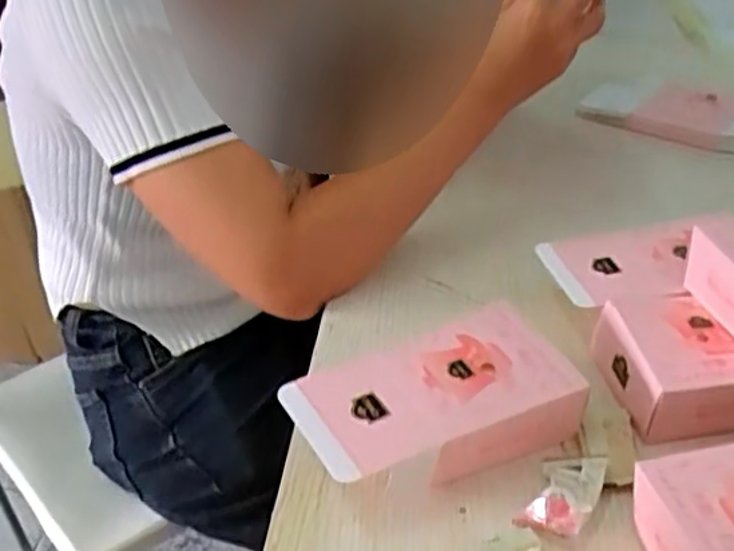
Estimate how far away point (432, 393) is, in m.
0.426
